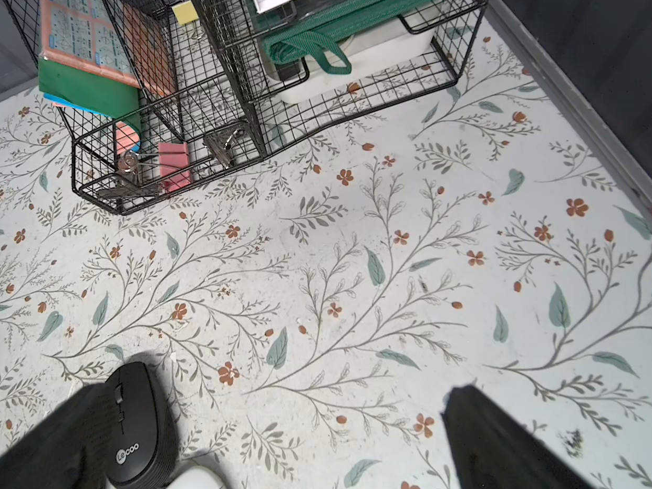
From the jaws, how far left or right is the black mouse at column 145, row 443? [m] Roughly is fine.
0.12 m left.
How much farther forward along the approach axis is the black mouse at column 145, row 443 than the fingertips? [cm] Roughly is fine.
11 cm.
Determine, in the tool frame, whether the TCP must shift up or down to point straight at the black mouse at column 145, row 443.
Down.
